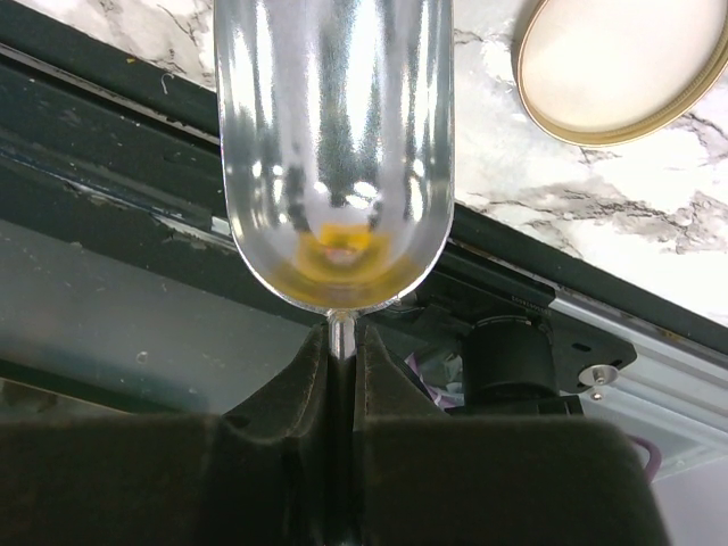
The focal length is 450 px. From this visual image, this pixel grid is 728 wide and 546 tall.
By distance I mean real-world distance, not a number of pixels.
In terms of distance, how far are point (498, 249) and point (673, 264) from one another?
10.8 cm

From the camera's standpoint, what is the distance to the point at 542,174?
245 millimetres

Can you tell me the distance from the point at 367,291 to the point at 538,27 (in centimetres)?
15.4

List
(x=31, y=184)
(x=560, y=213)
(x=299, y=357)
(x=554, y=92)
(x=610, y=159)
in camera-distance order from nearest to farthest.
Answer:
(x=299, y=357) < (x=554, y=92) < (x=610, y=159) < (x=560, y=213) < (x=31, y=184)

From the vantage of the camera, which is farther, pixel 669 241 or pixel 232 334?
pixel 232 334

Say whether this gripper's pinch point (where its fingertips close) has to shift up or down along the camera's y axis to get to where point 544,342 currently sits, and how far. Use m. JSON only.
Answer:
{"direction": "down", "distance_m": 0.027}

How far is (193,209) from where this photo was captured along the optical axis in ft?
0.96

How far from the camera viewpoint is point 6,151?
274 millimetres

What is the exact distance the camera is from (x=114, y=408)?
18.76 inches

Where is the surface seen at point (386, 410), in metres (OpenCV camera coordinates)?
(0.003, 0.023, 0.078)

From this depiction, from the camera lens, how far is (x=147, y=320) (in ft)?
1.25

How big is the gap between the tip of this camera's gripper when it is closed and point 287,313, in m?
0.21

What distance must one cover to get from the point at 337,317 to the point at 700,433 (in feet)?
1.48

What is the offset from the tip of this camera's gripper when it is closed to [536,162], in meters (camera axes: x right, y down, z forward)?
(0.097, -0.081, 0.091)

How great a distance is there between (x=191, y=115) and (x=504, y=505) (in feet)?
0.86

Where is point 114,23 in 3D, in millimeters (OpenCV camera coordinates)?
(-122, -121, 213)

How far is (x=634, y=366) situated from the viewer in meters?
0.36

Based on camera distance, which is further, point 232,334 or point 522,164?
point 232,334

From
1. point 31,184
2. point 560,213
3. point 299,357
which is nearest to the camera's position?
point 299,357

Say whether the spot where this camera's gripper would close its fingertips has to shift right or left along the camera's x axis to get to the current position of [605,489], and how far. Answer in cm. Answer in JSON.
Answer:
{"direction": "right", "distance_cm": 2.3}

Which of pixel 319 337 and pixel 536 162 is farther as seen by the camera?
pixel 536 162

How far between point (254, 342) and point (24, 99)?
230 millimetres

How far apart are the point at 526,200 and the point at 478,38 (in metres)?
0.10

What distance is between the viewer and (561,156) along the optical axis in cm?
23.6

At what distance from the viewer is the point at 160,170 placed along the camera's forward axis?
10.77 inches

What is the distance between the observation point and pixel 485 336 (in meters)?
0.31

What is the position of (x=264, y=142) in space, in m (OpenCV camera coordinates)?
(-0.027, -0.034, 0.116)
